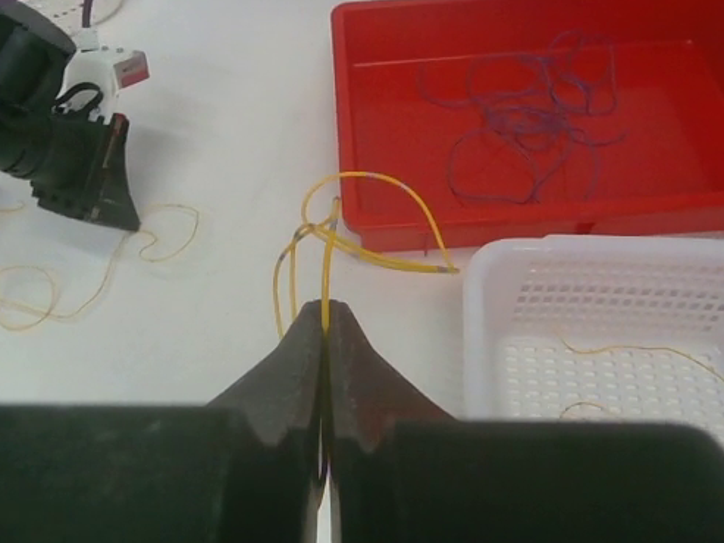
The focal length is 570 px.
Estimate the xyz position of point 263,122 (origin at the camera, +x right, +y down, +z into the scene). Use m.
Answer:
(-0.112, -0.169, 0.636)

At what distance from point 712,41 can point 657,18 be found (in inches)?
2.53

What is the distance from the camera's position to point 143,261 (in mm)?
552

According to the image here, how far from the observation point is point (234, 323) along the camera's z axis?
52.0 cm

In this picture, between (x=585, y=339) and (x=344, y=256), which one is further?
(x=344, y=256)

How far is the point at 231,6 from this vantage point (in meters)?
0.734

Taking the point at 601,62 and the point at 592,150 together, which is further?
the point at 601,62

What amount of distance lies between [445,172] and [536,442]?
57.6cm

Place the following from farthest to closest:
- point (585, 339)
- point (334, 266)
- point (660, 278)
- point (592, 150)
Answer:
point (592, 150) → point (334, 266) → point (585, 339) → point (660, 278)

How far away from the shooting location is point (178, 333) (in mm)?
516

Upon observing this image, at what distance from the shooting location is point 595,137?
61.1 centimetres

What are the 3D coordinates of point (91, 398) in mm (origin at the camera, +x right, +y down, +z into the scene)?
(-236, 111, 489)

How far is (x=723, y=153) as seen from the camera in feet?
1.961

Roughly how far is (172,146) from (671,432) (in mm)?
650

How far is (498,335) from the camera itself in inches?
19.78

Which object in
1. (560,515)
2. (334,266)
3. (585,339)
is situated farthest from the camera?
(334,266)

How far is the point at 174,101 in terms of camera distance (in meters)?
0.656

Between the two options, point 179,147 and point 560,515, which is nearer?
point 560,515

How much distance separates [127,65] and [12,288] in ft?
0.819

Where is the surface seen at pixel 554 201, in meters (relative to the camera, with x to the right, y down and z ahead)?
(0.189, -0.069, 0.574)

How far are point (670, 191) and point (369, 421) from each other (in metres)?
0.596

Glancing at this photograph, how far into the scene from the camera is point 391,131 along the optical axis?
0.621m

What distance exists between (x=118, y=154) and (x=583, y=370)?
44.6cm
